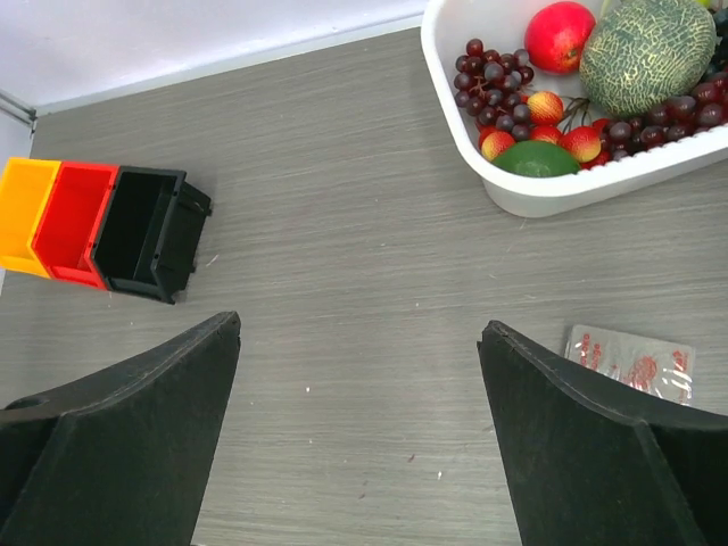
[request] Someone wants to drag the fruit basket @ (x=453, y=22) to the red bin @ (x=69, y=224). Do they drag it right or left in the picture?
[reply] left
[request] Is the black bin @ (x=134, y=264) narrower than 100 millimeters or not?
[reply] no
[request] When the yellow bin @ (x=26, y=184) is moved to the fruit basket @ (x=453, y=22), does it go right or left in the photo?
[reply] right
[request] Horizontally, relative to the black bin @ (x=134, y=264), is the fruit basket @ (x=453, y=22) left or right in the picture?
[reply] right
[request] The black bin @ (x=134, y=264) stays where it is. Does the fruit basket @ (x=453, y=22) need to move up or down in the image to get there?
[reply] down
